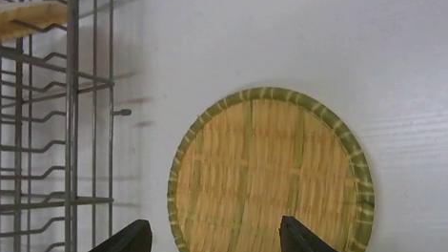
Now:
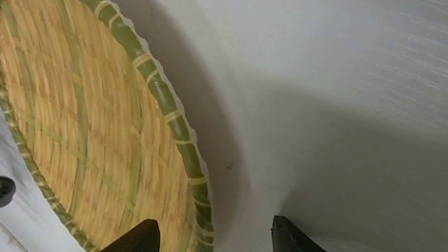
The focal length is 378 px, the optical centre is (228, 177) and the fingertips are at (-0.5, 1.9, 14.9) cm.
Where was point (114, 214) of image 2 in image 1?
out of view
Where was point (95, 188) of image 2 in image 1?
[248, 246]
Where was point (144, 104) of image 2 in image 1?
[307, 142]
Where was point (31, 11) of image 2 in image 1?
[220, 129]
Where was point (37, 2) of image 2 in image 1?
[228, 120]
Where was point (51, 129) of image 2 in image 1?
[209, 215]
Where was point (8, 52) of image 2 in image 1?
[187, 167]
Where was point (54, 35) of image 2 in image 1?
[233, 138]
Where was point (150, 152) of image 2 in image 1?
[308, 177]
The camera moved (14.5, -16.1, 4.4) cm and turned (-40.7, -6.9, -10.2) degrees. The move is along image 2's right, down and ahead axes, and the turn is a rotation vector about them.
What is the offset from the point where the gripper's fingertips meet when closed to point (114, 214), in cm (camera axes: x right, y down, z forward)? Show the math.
Match in image 1: out of view, so can't triangulate
Depth ≈ 22.6 cm
Right of the camera = (x − centre x) × depth / focal length = (114 − 228) × 22.6 / 378 = -6.8 cm
Down from the camera = (y − centre y) × depth / focal length = (214 − 177) × 22.6 / 378 = 2.2 cm
From the fingertips = (right, down, depth) − fingertips = (-6.8, 2.2, 22.6) − (-0.5, 1.9, 14.9) = (-6.3, 0.3, 7.7) cm
Between the fingers? no
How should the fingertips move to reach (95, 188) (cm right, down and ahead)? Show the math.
Match in image 1: (248, 246)
Lens distortion: small
Corrected for the turn = (248, 246) rotated by (40.7, 6.9, 10.2) degrees = (315, -36)
Shift in y = -36 − 188 = -224 px
Pixels from centre = -36 − 177 = -213 px
Depth = (focal length × move down − pixels from centre × move ahead) / shift = (378 × (-16.1) − (-213) × 4.4) / (-224) = (-6085.8 − (-937.2)) / (-224) = -5148.6 / (-224) = 23.0 cm
Right of the camera = (x − centre x) × depth / focal length = (95 − 228) × 23.0 / 378 = -8.1 cm
Down from the camera = (y − centre y) × depth / focal length = (188 − 177) × 23.0 / 378 = 0.7 cm
From the fingertips = (right, down, depth) − fingertips = (-8.1, 0.7, 23.0) − (-0.5, 1.9, 14.9) = (-7.6, -1.2, 8.1) cm
Between the fingers? no
